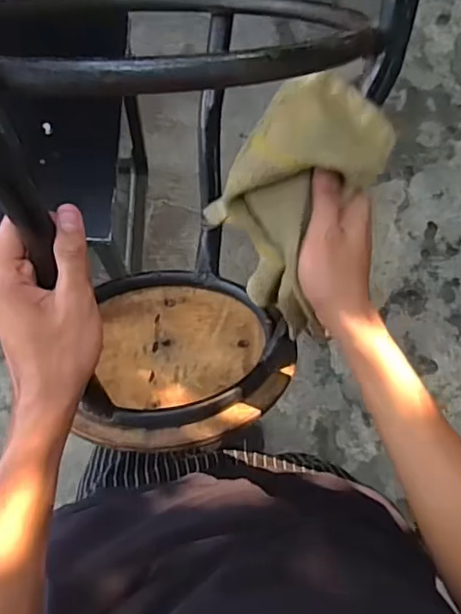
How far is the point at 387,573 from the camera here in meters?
0.369

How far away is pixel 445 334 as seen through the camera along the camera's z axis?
1.536 metres

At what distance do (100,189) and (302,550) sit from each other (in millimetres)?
681

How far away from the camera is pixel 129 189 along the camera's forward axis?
1.436 metres

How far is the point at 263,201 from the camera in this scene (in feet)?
1.278

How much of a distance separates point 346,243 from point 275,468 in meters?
0.290

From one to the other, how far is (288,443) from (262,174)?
1.208m

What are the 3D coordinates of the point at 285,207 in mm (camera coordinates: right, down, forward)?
(39, -71, 392)

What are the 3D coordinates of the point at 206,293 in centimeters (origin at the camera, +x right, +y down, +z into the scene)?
(-2.7, -1.6, 62.3)

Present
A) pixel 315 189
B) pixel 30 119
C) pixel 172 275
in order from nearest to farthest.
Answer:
pixel 315 189
pixel 172 275
pixel 30 119

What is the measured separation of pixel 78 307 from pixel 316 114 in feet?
0.636

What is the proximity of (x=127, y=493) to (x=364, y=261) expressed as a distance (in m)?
0.322

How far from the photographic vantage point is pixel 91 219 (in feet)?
2.987

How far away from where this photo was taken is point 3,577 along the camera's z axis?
35.0 centimetres

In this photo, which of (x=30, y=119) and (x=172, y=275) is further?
(x=30, y=119)

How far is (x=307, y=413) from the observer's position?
147.0cm

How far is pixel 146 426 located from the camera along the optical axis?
0.463 meters

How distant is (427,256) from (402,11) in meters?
1.330

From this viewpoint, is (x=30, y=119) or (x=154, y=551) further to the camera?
(x=30, y=119)

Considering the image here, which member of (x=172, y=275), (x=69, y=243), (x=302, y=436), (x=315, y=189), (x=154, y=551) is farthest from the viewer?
(x=302, y=436)

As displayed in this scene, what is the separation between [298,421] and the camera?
1.476m

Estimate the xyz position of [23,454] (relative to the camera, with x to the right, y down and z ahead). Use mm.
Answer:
(-126, 89, 350)

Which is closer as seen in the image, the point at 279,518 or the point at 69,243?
the point at 69,243
